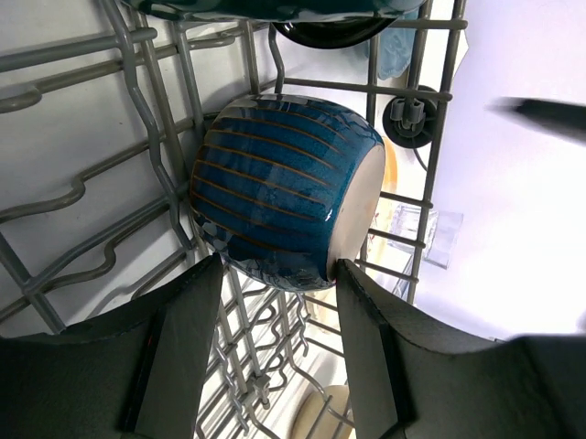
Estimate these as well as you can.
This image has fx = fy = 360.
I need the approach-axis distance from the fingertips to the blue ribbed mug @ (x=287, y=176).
0.011 metres.
